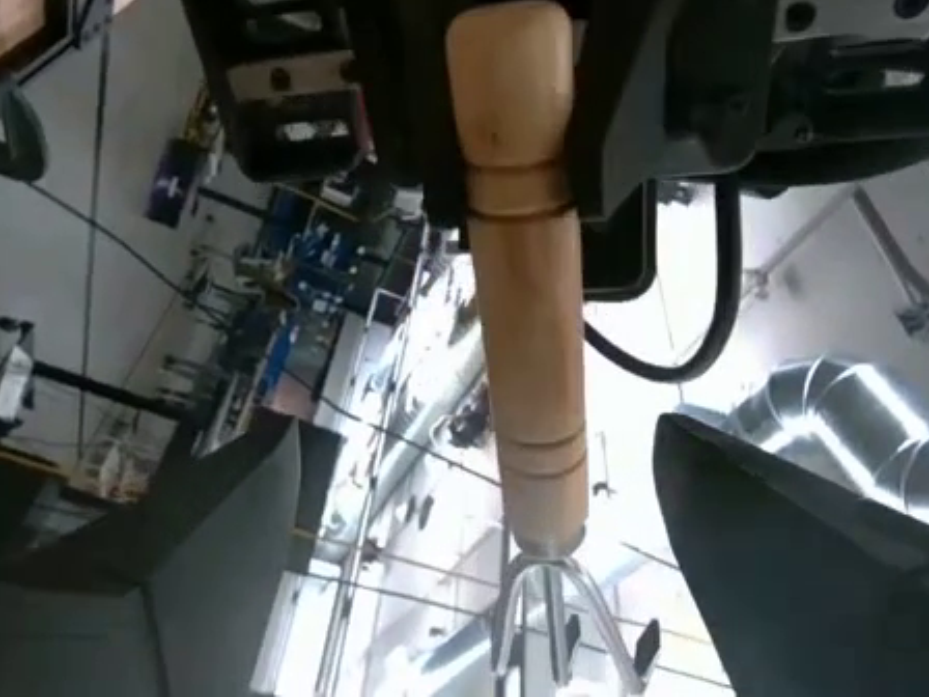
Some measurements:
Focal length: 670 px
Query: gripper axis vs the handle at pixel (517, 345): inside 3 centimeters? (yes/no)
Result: Yes
